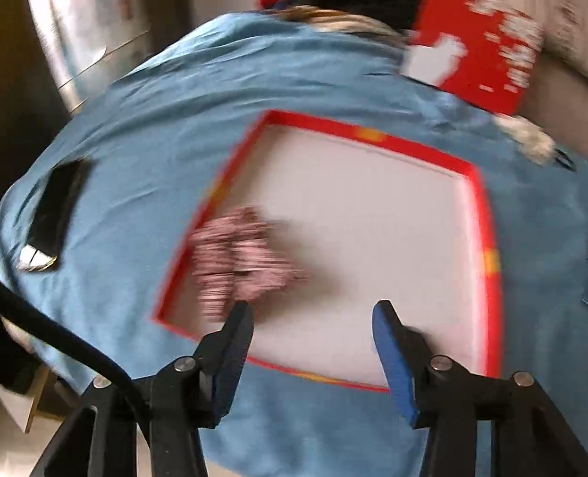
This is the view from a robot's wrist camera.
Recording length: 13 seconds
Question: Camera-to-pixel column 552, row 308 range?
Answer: roughly 23.0 centimeters

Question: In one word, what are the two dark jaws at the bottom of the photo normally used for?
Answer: Gripping

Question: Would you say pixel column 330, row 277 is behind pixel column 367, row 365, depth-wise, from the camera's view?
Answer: yes

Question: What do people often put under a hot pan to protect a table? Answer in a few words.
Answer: A trivet or heatproof mat

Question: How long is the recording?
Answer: 13 seconds

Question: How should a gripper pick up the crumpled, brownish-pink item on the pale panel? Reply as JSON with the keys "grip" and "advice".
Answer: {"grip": "gentle pinch", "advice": "Close on a raised fold and lift straight up so it does not drag."}

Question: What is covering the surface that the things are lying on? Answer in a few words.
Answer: A blue cloth

